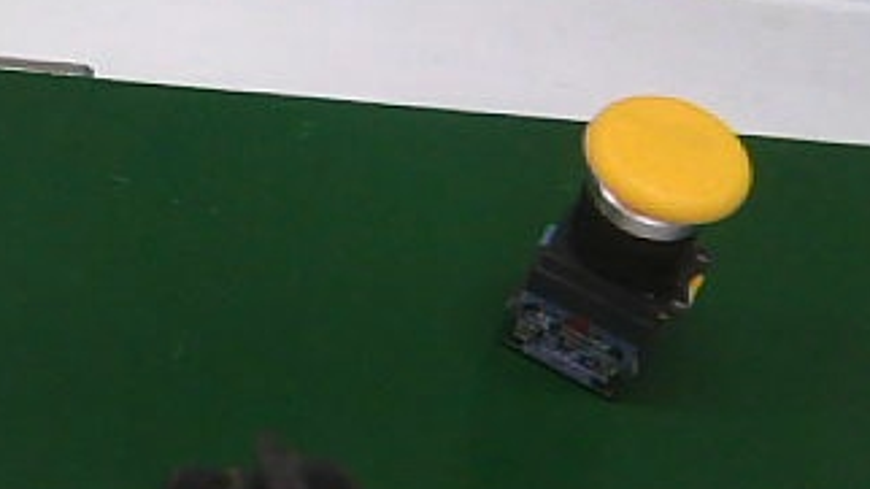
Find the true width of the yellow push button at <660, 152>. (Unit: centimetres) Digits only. 3.7
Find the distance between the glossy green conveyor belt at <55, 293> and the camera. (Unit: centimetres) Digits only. 35.3
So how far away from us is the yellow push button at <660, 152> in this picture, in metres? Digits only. 0.311
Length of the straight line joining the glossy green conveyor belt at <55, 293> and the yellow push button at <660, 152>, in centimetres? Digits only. 15.7
